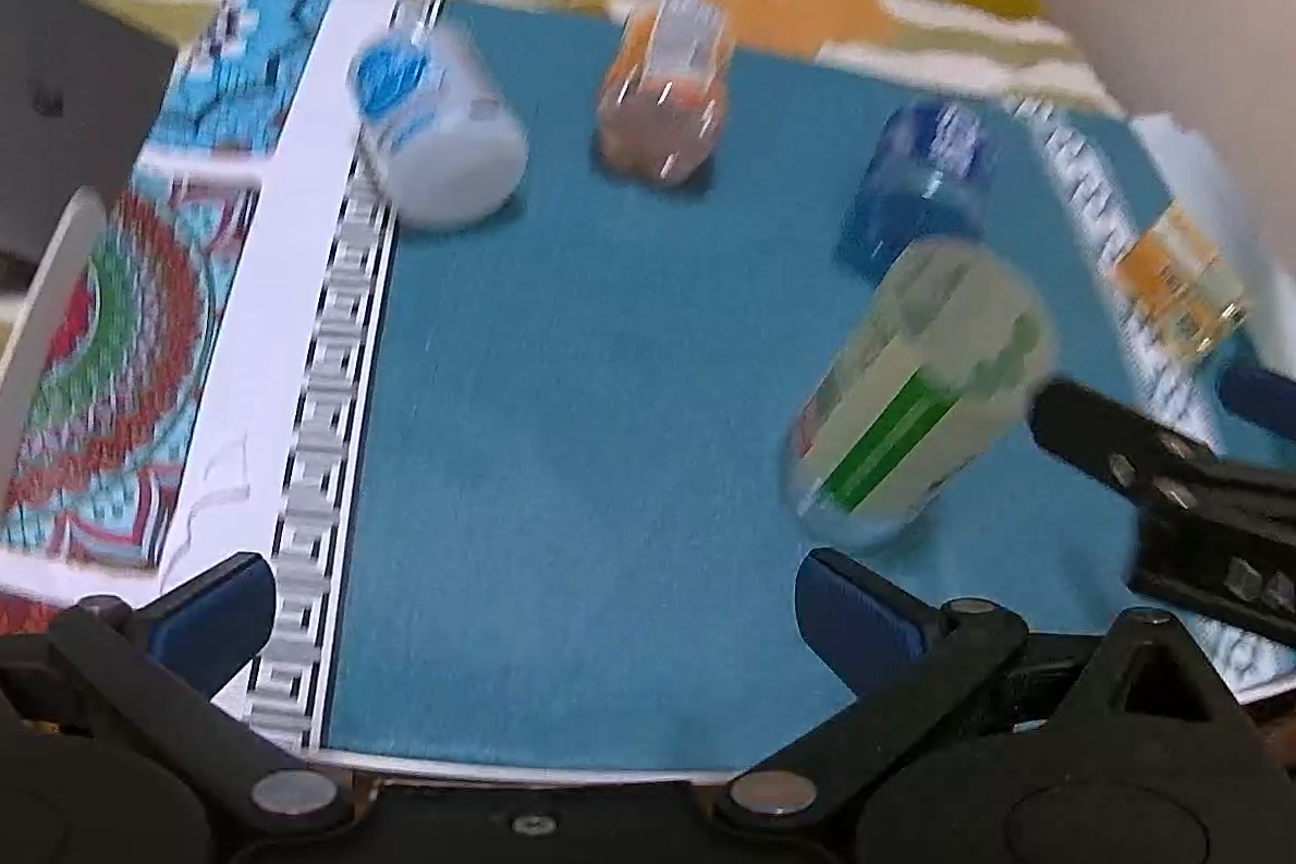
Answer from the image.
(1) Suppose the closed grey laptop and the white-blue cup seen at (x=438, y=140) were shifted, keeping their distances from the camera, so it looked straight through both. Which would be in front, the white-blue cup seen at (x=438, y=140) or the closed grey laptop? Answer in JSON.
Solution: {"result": "the white-blue cup"}
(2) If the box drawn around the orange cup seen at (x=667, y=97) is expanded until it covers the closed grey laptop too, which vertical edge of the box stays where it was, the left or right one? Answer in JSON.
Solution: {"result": "right"}
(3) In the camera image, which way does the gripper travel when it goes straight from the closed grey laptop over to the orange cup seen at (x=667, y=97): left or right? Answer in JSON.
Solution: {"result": "right"}
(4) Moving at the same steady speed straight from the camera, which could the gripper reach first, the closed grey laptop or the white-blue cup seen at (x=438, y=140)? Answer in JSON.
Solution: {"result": "the white-blue cup"}
